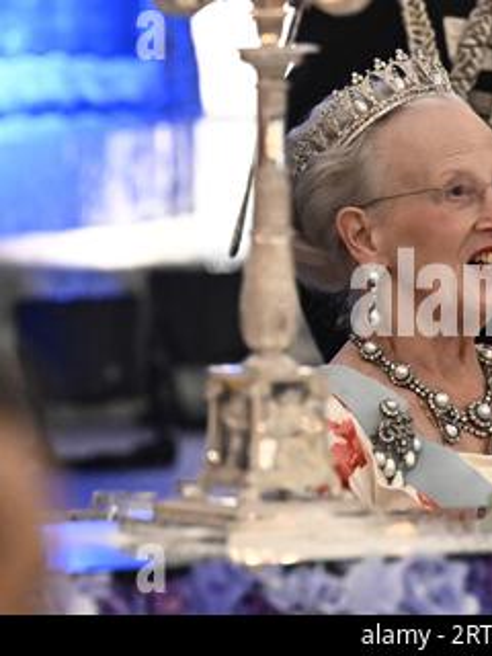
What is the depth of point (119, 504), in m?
4.04
